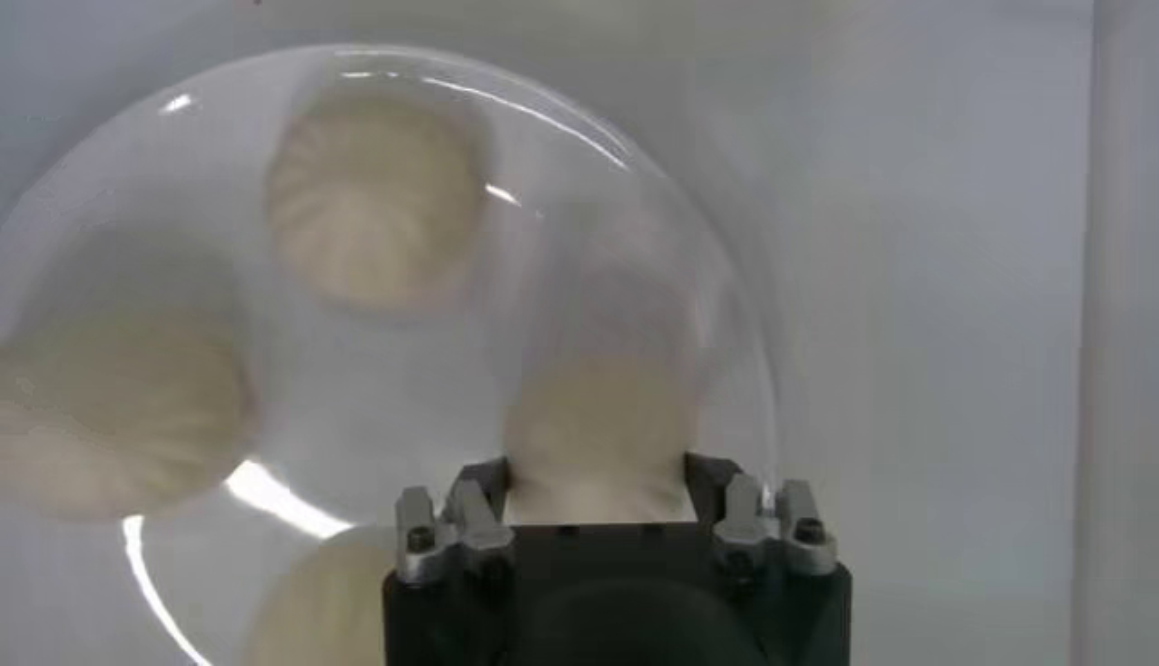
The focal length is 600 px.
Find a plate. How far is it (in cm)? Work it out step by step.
Location: (602, 274)
Opposite edges: (229, 63), (389, 520)
Apparent size = √((389 - 229)² + (520 - 63)²) = 484 px
Real size ≈ 19.2 cm
Depth = focal length · real size / apparent size = 600 · 19.2 / 484 = 23.8 cm
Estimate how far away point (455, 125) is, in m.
0.243
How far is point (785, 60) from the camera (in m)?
0.279
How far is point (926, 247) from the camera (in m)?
0.283
